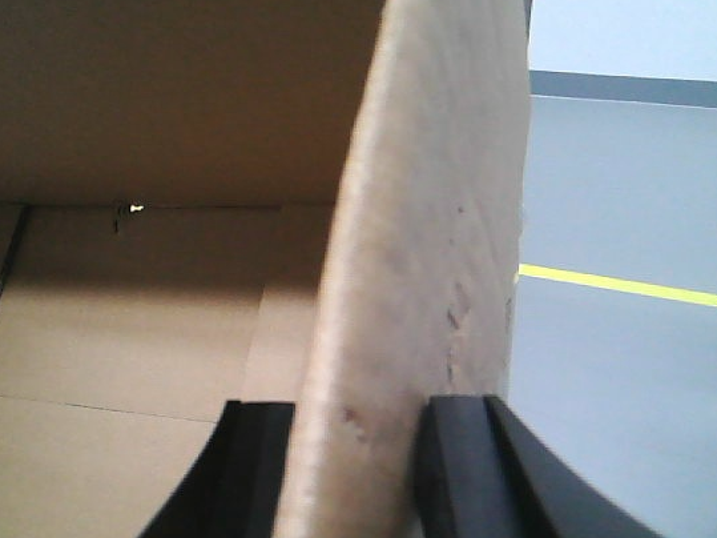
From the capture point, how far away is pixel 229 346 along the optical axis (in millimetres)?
364

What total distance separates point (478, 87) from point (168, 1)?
12.8 cm

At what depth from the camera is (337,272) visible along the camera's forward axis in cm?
8.6

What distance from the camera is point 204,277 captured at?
38.2 centimetres

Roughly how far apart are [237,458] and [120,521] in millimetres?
283

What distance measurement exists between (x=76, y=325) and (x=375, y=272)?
345 mm

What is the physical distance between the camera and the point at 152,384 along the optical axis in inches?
14.33

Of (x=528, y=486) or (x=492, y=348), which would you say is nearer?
(x=528, y=486)

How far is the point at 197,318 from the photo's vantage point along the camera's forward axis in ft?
1.233

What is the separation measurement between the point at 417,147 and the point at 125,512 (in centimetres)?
30.5

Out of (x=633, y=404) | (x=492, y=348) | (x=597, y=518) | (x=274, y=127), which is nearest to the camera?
(x=597, y=518)

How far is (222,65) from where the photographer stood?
250 millimetres

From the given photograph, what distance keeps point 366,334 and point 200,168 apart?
264 millimetres

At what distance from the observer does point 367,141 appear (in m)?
0.094

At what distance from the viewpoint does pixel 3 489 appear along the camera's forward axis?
36.0cm

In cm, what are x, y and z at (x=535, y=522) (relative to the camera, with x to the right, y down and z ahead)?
(2.1, 3.0, 7.9)

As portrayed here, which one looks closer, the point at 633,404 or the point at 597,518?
the point at 597,518

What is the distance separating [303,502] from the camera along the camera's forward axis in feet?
0.250

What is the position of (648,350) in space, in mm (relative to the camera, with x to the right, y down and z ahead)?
(517, 146, 1190)

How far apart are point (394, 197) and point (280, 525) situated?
0.047 m

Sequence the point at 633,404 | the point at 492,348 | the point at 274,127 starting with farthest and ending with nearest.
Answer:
the point at 633,404 > the point at 274,127 > the point at 492,348

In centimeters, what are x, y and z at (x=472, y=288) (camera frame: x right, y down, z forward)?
(2.6, 0.4, 15.3)
